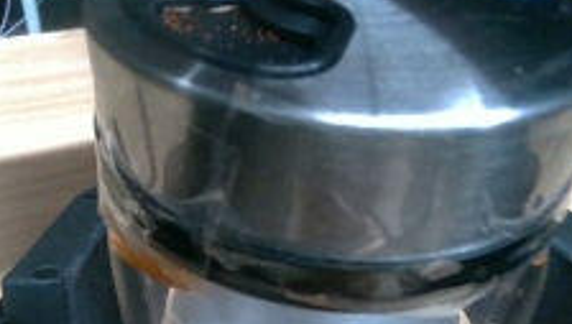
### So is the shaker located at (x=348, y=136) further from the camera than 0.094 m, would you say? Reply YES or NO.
NO

